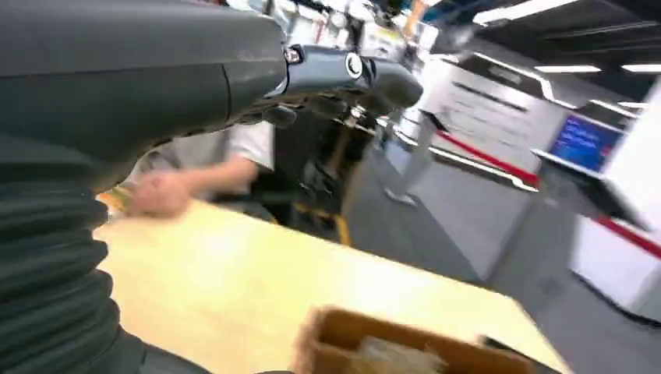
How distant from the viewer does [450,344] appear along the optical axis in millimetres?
284

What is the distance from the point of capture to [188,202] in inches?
23.20

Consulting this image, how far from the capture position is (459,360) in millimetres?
284

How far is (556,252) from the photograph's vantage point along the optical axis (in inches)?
53.90
